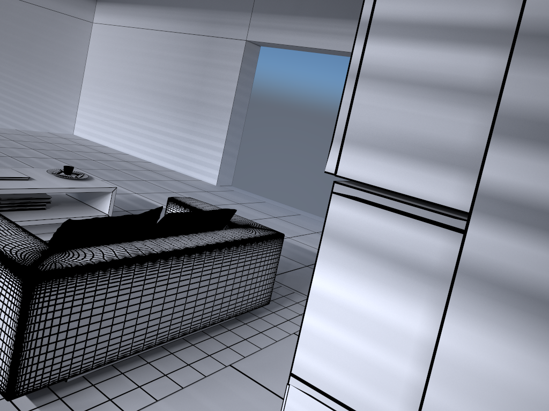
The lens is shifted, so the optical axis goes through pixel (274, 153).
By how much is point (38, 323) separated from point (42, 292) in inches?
4.7

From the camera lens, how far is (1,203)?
3.46 meters

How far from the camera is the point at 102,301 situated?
1.94m

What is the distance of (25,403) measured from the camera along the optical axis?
5.93 ft

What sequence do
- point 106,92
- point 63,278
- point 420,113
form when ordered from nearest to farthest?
point 420,113, point 63,278, point 106,92

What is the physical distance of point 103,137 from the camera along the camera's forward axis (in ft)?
28.9

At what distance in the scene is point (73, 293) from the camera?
1.81 m

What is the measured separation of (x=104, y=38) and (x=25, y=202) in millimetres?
6054

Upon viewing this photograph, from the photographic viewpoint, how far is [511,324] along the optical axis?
1.79 feet

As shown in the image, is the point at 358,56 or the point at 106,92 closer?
the point at 358,56

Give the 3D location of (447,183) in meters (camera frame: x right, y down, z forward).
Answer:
(0.28, 0.05, 0.77)

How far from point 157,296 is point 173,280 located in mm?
106

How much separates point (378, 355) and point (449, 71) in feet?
1.65

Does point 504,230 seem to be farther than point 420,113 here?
No

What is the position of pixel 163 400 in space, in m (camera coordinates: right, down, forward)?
(-0.47, 1.05, 2.00)

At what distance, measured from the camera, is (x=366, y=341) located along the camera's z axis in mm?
838

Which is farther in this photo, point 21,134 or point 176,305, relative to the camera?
point 21,134

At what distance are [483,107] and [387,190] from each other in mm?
208

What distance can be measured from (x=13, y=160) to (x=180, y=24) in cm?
338

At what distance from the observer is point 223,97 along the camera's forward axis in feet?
23.5

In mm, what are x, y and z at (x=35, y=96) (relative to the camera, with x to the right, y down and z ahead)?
(-4345, -1039, 8596)

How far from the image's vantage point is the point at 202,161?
24.1 ft

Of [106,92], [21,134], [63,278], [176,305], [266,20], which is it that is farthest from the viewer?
[106,92]
